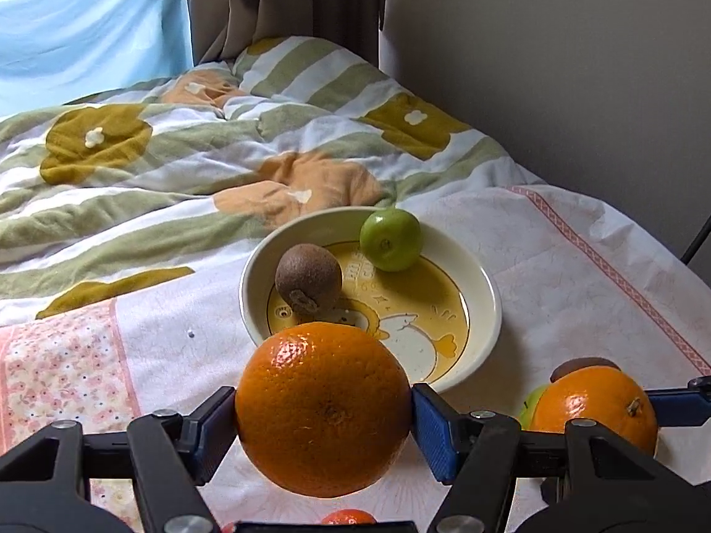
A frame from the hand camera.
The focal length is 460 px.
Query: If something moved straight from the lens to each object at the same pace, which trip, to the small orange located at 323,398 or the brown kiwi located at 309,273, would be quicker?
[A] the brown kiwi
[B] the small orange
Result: B
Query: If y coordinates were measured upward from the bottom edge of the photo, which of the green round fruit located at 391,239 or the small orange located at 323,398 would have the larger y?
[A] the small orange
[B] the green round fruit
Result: B
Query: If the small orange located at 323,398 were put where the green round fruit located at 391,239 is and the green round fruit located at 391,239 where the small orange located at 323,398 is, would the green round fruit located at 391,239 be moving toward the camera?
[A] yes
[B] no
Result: A
